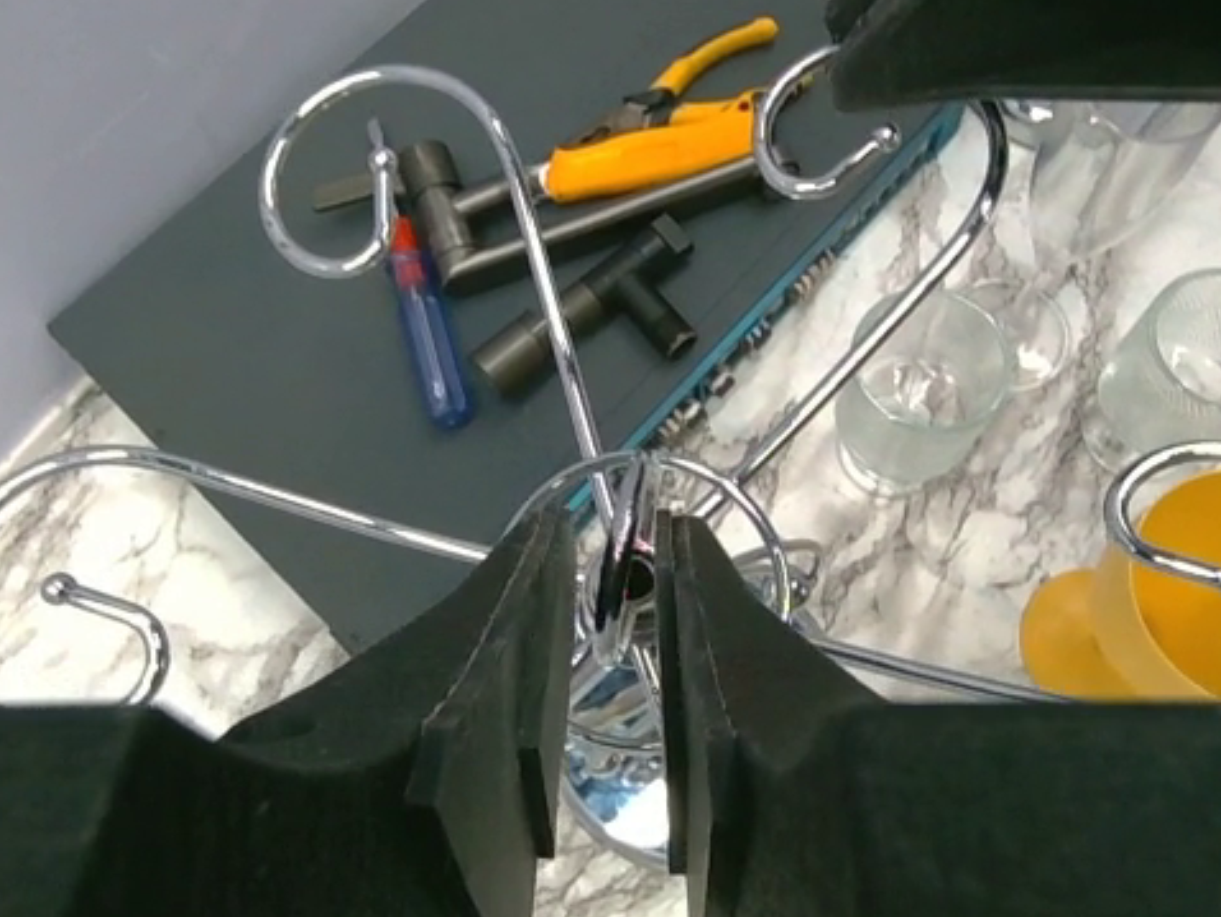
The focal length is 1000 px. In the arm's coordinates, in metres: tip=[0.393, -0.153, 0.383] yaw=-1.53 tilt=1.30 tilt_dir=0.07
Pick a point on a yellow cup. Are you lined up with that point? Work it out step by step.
Yellow cup: pixel (1153, 634)
Spot straight below the gripper: (711, 760)
Gap right in the picture ≈ 0.155 m
Gap up in the picture ≈ 0.025 m
Picture right, in the arm's axes = (cos(yaw), sin(yaw)) = (cos(-1.53), sin(-1.53)) = (0.041, -0.999)
Picture up, in the arm's axes = (-sin(yaw), cos(yaw)) = (0.999, 0.041)
Move = gap right × picture right + gap up × picture up = 0.155 × (0.041, -0.999) + 0.025 × (0.999, 0.041) = (0.031, -0.154) m
Target = tip + move = (0.393, -0.153) + (0.031, -0.154) = (0.424, -0.307) m
Length of the move = √(0.031² + (-0.154)²) = 0.157 m
Lined up (within 0.02 m)? 0.157 ≥ 0.02, so no
